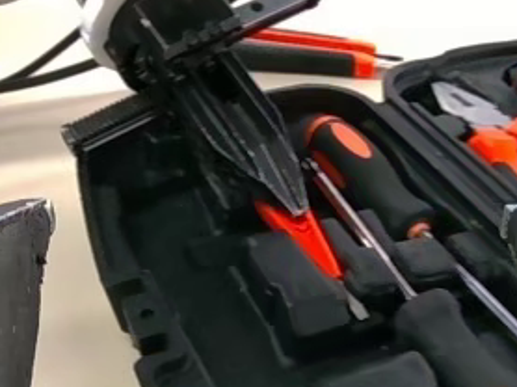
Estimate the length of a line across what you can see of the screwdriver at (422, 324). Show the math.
Physical size ≈ 2.1 cm
Edge pixels: (404, 341), (453, 297)
Size in the image = sqrt((453 - 404)^2 + (341 - 297)^2) = 66 px
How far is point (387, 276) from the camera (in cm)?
25.1
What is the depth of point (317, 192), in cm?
30.2
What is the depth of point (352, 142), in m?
0.315
